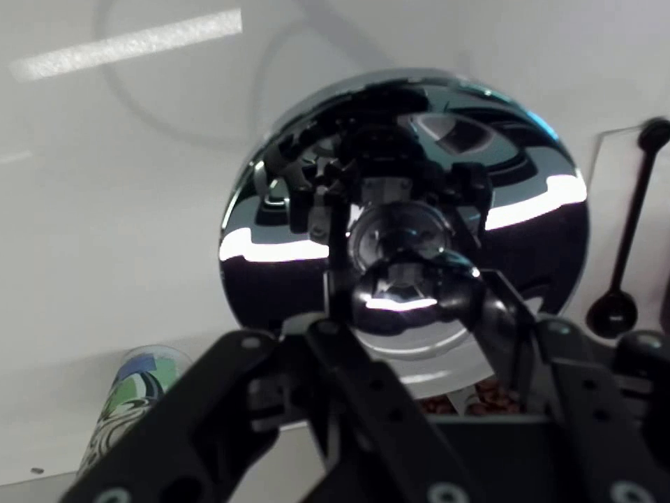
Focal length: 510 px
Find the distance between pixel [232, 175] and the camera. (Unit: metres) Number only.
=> 0.321
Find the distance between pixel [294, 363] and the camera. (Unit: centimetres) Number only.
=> 12.0
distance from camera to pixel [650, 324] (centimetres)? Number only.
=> 46.4
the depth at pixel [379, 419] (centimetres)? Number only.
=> 8.7
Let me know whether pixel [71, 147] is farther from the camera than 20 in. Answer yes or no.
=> No
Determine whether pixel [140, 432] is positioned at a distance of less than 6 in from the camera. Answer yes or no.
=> Yes
